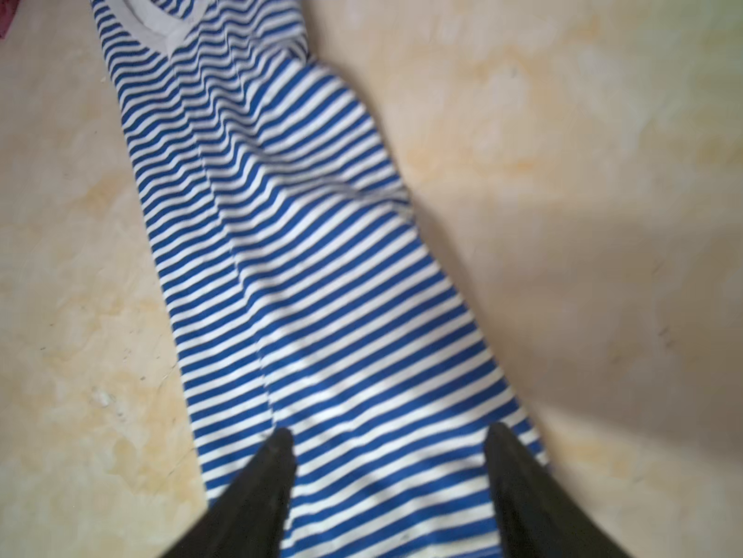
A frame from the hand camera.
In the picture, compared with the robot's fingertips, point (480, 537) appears lower.
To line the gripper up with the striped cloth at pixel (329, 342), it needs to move 1.2 inches left.
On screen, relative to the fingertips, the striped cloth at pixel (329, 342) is higher.
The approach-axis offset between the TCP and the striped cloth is 3.1 inches.
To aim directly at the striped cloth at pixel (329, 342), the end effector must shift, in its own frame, down.
